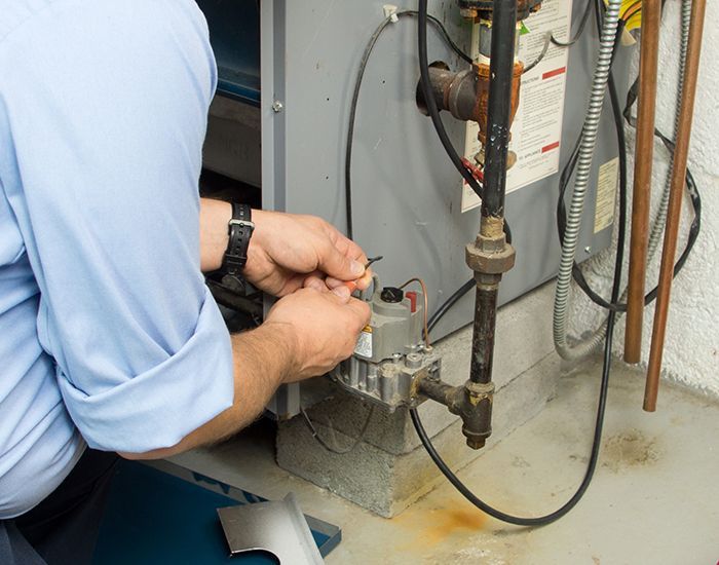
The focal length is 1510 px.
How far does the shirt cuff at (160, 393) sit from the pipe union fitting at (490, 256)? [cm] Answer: roughly 48.0 cm
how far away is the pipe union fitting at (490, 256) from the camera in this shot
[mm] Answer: roughly 1719 mm
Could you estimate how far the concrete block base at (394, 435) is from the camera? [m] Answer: roughly 2.044 m
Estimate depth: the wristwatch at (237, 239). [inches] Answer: roughly 68.4 in
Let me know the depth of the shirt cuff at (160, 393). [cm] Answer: roughly 139.9 cm
